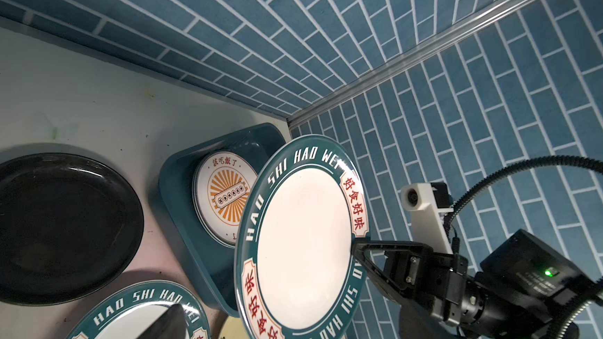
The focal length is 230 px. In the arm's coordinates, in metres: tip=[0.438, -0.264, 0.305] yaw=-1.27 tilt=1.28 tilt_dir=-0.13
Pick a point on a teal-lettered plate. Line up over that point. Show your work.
Teal-lettered plate: at (299, 273)
Going straight down, the gripper lands at: (51, 335)
Error right in the picture ≈ 0.098 m
Error up in the picture ≈ 0.041 m
Picture right, in the arm's axes = (cos(yaw), sin(yaw)) = (cos(-1.27), sin(-1.27)) = (0.296, -0.955)
Picture up, in the arm's axes = (-sin(yaw), cos(yaw)) = (0.955, 0.296)
Move = error right × picture right + error up × picture up = 0.098 × (0.296, -0.955) + 0.041 × (0.955, 0.296) = (0.068, -0.081) m
Target = tip + move = (0.438, -0.264) + (0.068, -0.081) = (0.506, -0.345) m
Distance to move = √(0.068² + (-0.081)²) = 0.106 m
Lined up to begin with (within 0.02 m)? 0.106 ≥ 0.02, so no
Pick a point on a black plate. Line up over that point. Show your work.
Black plate: at (55, 220)
Going straight down, the gripper lands at: (51, 335)
Error right in the picture ≈ -0.042 m
Error up in the picture ≈ 0.097 m
Picture right, in the arm's axes = (cos(yaw), sin(yaw)) = (cos(-1.27), sin(-1.27)) = (0.296, -0.955)
Picture up, in the arm's axes = (-sin(yaw), cos(yaw)) = (0.955, 0.296)
Move = error right × picture right + error up × picture up = -0.042 × (0.296, -0.955) + 0.097 × (0.955, 0.296) = (0.080, 0.069) m
Target = tip + move = (0.438, -0.264) + (0.080, 0.069) = (0.518, -0.195) m
Distance to move = √(0.080² + 0.069²) = 0.106 m
Lined up to begin with (within 0.02 m)? 0.106 ≥ 0.02, so no
